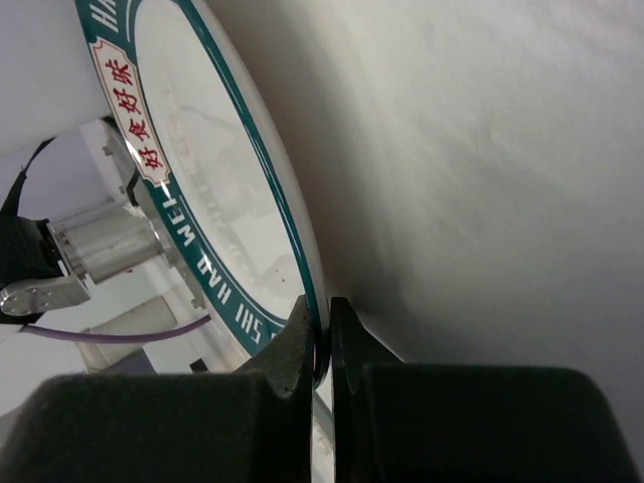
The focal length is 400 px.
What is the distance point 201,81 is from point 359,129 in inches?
3.48

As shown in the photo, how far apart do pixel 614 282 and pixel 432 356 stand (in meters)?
0.06

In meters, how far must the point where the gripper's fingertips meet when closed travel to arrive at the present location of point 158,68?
0.13

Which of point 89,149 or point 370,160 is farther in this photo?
point 89,149

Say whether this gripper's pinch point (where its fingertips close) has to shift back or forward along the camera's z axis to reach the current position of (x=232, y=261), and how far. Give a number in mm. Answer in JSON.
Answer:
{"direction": "forward", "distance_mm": 80}

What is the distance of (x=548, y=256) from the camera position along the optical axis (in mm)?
68

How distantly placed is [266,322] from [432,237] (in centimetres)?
13.8

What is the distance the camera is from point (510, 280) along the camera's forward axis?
0.253ft

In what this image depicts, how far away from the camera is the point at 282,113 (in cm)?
11.7

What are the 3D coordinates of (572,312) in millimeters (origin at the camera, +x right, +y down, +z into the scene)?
(43, 12, 69)

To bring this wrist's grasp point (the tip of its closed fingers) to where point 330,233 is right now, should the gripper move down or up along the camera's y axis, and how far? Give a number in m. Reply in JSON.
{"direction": "up", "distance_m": 0.027}

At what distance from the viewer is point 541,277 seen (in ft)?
0.23

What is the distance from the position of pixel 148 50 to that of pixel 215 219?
3.53 inches

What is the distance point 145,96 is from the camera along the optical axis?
21.2 centimetres

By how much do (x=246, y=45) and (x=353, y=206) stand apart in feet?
0.19

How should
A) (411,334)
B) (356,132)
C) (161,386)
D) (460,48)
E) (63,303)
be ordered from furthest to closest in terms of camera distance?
(63,303), (411,334), (356,132), (460,48), (161,386)

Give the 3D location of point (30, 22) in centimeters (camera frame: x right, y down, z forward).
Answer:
(-13.6, -10.2, 18.1)

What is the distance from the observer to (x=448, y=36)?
0.06 metres

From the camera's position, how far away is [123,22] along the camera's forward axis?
0.18 m

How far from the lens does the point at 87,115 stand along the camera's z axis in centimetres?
23.3

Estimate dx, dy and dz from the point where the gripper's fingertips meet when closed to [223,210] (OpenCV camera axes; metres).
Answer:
(-0.052, -0.041, 0.058)

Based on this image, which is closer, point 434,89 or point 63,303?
point 434,89

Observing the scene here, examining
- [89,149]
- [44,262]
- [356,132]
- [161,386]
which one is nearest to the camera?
[161,386]

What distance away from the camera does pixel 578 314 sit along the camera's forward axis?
0.225 ft

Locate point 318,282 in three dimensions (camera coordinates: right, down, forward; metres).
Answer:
(-0.002, 0.011, 0.111)

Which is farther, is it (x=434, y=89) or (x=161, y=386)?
(x=434, y=89)

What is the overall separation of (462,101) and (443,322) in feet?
0.18
